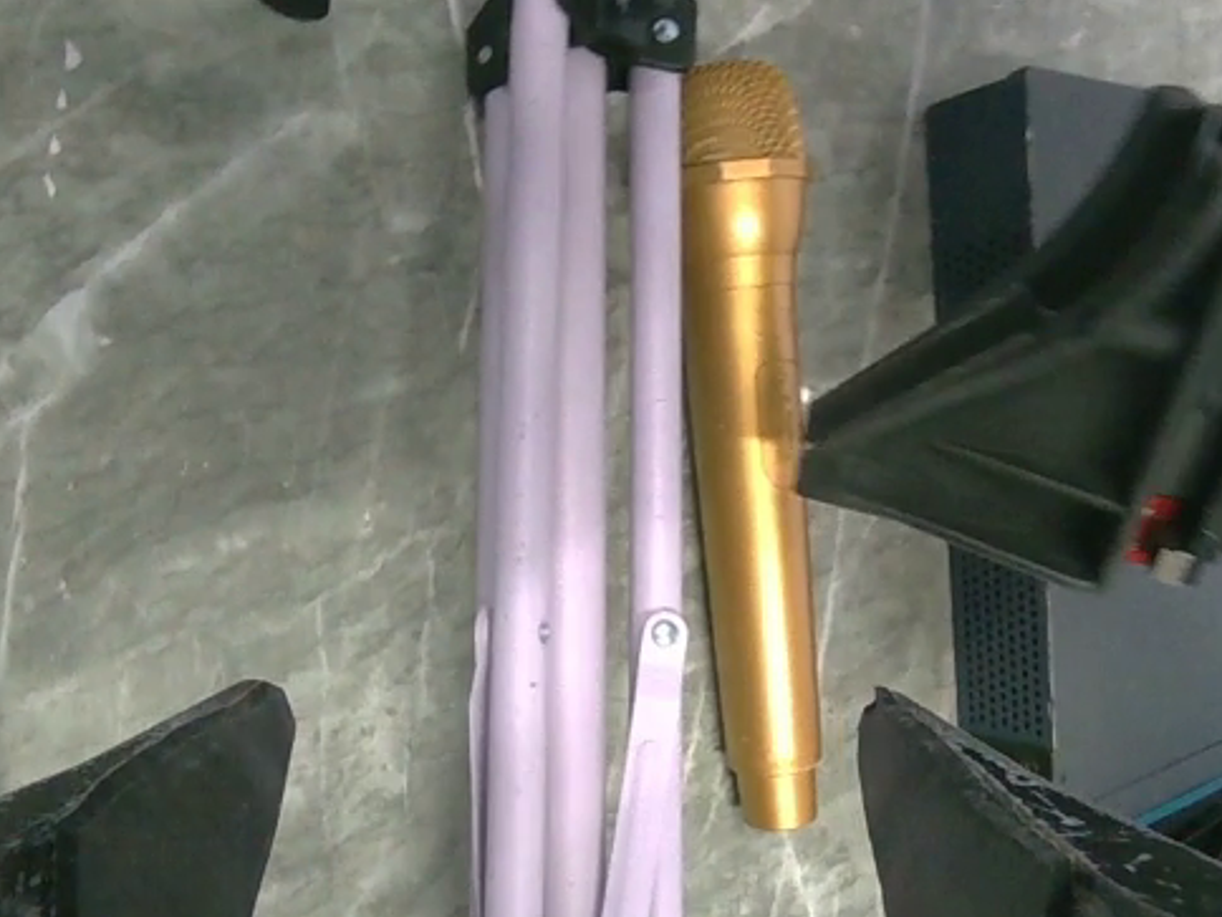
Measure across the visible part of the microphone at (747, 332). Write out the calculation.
Physical span ≈ 23.2 cm
Edge pixels: (741, 61), (758, 826)
Apparent span = sqrt((758 - 741)^2 + (826 - 61)^2) = 765 px
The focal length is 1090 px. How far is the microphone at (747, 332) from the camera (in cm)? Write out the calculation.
Distance from the camera = focal length * physical span / apparent span = 1090 * 23.2 / 765 = 33.1 cm
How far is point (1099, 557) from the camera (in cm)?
26.1
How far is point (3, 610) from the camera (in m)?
0.244
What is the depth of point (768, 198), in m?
0.310
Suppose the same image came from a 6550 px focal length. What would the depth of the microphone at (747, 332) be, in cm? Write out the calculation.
Distance from the camera = focal length * physical span / apparent span = 6550 * 23.2 / 765 = 198.6 cm
